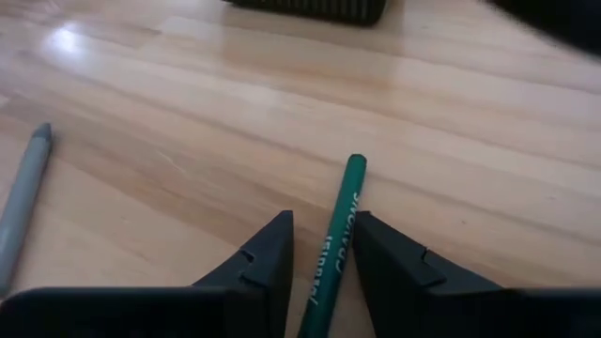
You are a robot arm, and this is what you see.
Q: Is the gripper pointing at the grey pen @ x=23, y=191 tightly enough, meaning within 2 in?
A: nope
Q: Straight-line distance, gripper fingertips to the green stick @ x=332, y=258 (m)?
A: 0.021 m
